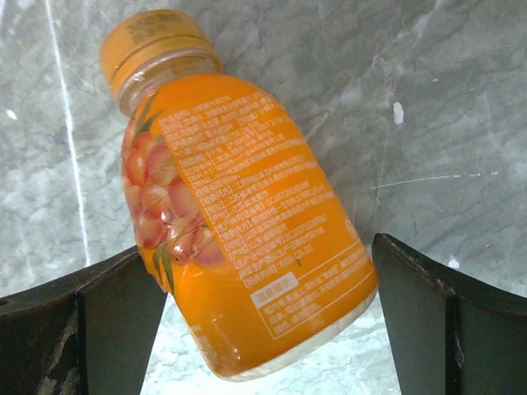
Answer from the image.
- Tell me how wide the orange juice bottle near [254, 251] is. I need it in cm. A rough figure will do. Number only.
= 6
